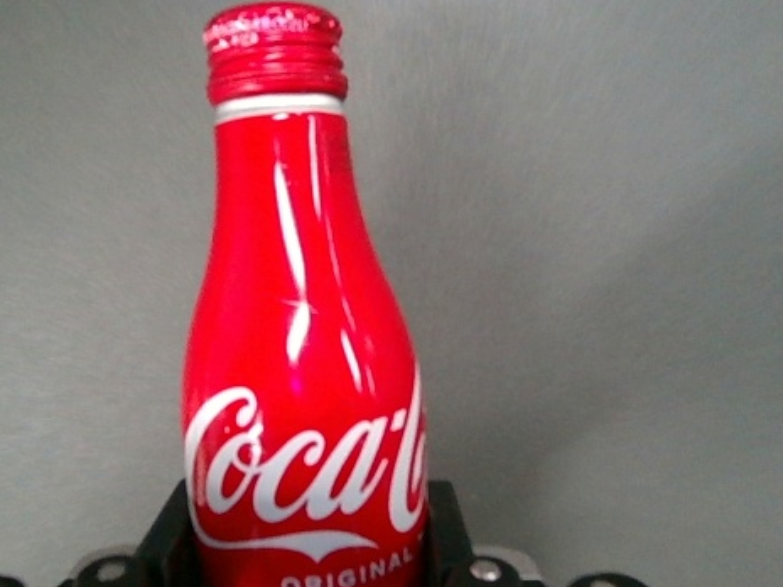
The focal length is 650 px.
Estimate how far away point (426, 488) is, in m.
0.132
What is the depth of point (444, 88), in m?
0.198
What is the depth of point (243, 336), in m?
0.114
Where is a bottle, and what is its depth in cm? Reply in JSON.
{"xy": [304, 447], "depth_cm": 11.0}
